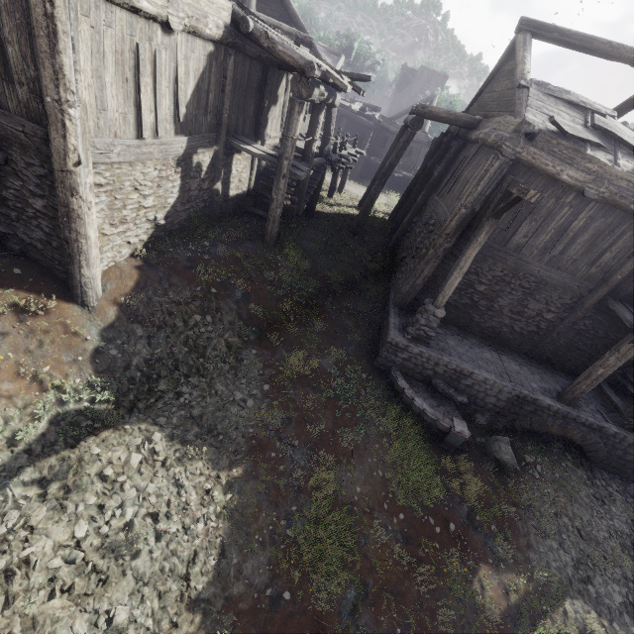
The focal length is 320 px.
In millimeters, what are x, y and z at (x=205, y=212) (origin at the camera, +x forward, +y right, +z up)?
(10344, -3636, 3410)

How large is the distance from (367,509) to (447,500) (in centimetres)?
220

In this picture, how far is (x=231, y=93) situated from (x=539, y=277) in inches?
425

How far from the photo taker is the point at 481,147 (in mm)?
10094

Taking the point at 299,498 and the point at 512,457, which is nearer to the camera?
the point at 299,498

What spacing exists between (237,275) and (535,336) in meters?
10.2

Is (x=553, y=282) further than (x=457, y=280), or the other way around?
(x=553, y=282)

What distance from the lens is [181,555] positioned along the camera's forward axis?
5402mm

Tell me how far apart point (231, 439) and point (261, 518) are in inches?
66.8

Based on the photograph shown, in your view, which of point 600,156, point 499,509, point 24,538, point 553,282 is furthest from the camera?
point 553,282

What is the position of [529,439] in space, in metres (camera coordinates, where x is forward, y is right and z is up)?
(9.66, 6.48, -3.73)

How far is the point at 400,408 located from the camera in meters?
8.81

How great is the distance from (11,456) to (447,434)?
9116 millimetres

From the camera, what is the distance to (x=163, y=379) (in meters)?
7.39

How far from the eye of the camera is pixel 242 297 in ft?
30.2

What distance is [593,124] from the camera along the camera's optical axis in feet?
27.9

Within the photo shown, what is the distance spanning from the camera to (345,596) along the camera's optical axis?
5.73 m

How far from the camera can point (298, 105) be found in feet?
28.3

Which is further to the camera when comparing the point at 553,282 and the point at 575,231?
the point at 553,282

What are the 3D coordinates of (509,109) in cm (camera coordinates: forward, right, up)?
(948, 576, 621)

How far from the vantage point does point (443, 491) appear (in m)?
7.25

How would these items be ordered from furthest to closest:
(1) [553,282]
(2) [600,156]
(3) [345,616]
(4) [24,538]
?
(1) [553,282], (2) [600,156], (3) [345,616], (4) [24,538]

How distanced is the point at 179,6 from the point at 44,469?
359 inches
